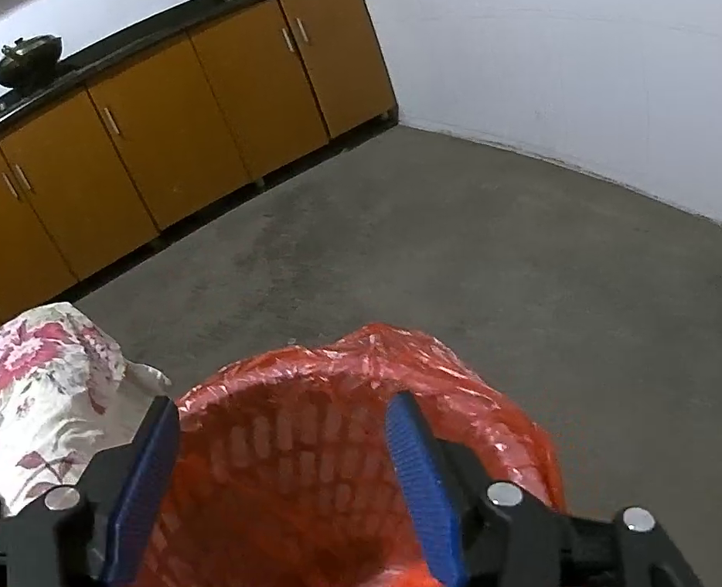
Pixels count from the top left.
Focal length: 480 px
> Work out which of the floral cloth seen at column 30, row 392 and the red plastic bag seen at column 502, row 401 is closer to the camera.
The red plastic bag
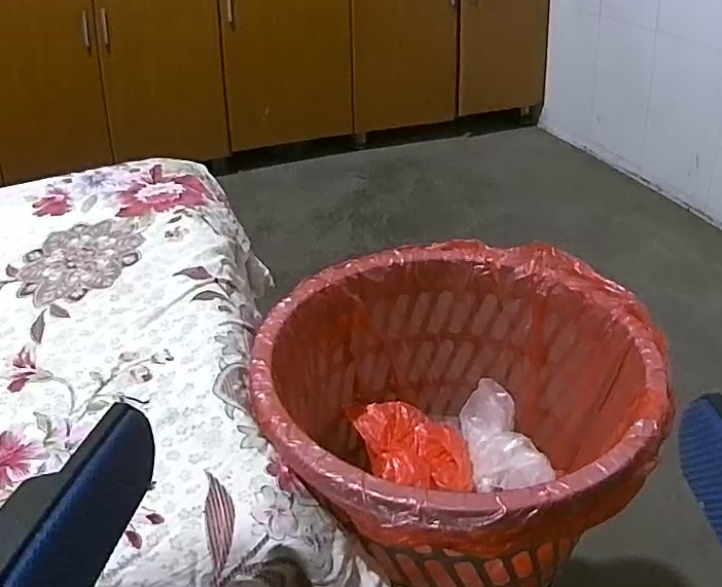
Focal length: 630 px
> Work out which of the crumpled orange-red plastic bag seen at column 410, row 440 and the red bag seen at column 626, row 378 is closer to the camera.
The red bag
